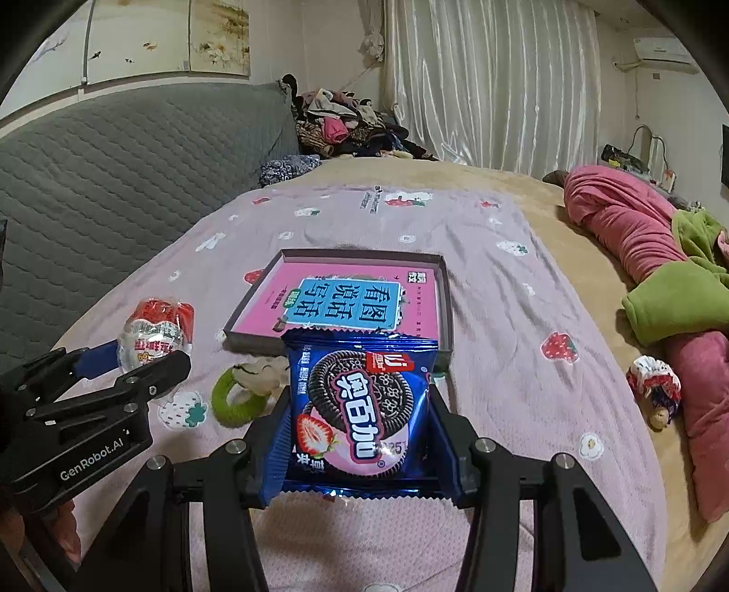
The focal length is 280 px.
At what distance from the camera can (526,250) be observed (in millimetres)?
554

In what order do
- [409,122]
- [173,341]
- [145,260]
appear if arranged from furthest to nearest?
[409,122] → [145,260] → [173,341]

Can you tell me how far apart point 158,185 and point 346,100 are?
1652mm

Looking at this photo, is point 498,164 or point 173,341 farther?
point 498,164

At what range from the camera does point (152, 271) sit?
21.02 inches

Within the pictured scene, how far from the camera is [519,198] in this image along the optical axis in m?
0.920

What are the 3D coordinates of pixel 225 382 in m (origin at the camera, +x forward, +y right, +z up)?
(0.297, -0.166, -0.101)

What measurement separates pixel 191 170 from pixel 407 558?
1147mm

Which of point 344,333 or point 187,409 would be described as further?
point 187,409

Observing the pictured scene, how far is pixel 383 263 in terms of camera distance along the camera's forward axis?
1.671 feet

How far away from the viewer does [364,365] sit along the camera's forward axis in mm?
108

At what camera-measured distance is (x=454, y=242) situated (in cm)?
56.3

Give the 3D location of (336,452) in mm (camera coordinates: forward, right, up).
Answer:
(84, -10, -53)

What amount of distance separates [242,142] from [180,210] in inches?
20.40

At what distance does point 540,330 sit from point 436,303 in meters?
0.169

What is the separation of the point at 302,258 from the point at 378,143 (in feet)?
5.219

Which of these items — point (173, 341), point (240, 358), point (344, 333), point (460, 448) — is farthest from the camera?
point (240, 358)

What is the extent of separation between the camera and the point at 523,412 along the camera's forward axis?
0.831ft

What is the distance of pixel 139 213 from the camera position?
2.004 feet

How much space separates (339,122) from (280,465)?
6.506 feet

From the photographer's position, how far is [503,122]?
1.990 metres

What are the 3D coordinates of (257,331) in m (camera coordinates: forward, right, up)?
(0.387, -0.156, -0.050)

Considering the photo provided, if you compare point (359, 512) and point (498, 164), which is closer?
point (359, 512)
